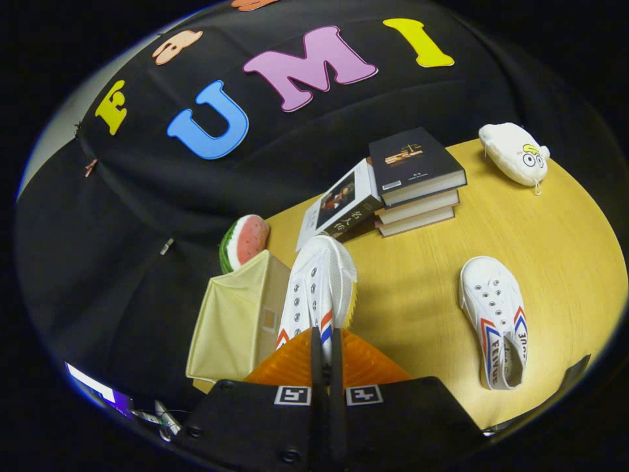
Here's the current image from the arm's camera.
**Question:** From where this photo was taken, how far away is the spot at pixel <511, 246>?
**Answer:** 0.256 m

**Question:** What depth would a depth sensor at the camera report for the spot at pixel <295, 84>?
**Answer:** 0.545 m

**Question:** Could you check which is nearer to the camera, the spot at pixel <300, 159> or the spot at pixel <487, 323>?
**Answer:** the spot at pixel <487, 323>

**Question:** So how far away from us is the spot at pixel <330, 214> in this picture?
**Answer:** 0.492 m

**Question:** Tell me the distance from the camera to the spot at pixel <407, 155>.
**Answer:** 0.422 m

**Question:** From the spot at pixel <204, 110>, how far is the spot at pixel <407, 155>?
**Answer:** 0.737 m

**Question:** does the spot at pixel <204, 110> exceed 1.2 m in distance from the camera
True or false?
**Answer:** false

**Question:** Work out how far the spot at pixel <295, 84> is from the spot at pixel <487, 323>.
**Answer:** 0.846 m

